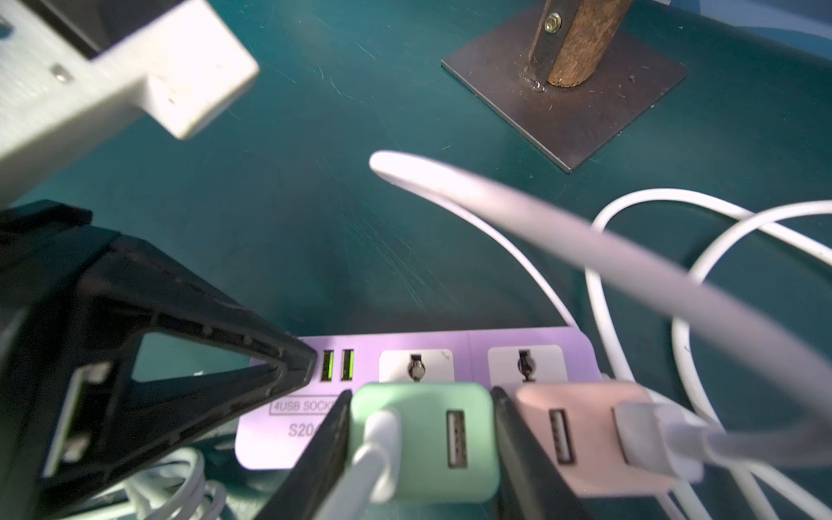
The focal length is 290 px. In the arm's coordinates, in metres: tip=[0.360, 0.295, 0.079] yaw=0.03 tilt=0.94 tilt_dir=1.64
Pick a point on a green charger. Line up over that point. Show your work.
Green charger: at (428, 467)
Where the gripper would land: (431, 412)
Error right in the image ≈ -0.001 m
Error up in the image ≈ -0.012 m
Image right, in the arm's axes = (cos(yaw), sin(yaw)) = (cos(0.03), sin(0.03)) = (1.000, 0.030)
Image up, in the arm's axes = (-sin(yaw), cos(yaw)) = (-0.030, 1.000)
Move = error right × image right + error up × image up = -0.001 × (1.000, 0.030) + (-0.012) × (-0.030, 1.000) = (-0.001, -0.012) m
Goal = tip + move = (0.360, 0.295) + (-0.001, -0.012) = (0.359, 0.283) m
Distance to move = √((-0.001)² + (-0.012)²) = 0.012 m
Lined up to begin with (within 0.02 m)? 0.012 < 0.02, so yes
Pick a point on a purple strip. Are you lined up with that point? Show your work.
Purple strip: at (531, 338)
Where the gripper would land: (431, 412)
Error right in the image ≈ 0.048 m
Error up in the image ≈ 0.030 m
Image right, in the arm's axes = (cos(yaw), sin(yaw)) = (cos(0.03), sin(0.03)) = (1.000, 0.030)
Image up, in the arm's axes = (-sin(yaw), cos(yaw)) = (-0.030, 1.000)
Move = error right × image right + error up × image up = 0.048 × (1.000, 0.030) + 0.030 × (-0.030, 1.000) = (0.047, 0.031) m
Goal = tip + move = (0.360, 0.295) + (0.047, 0.031) = (0.407, 0.326) m
Distance to move = √(0.047² + 0.031²) = 0.056 m
Lined up (within 0.02 m)? 0.056 ≥ 0.02, so no
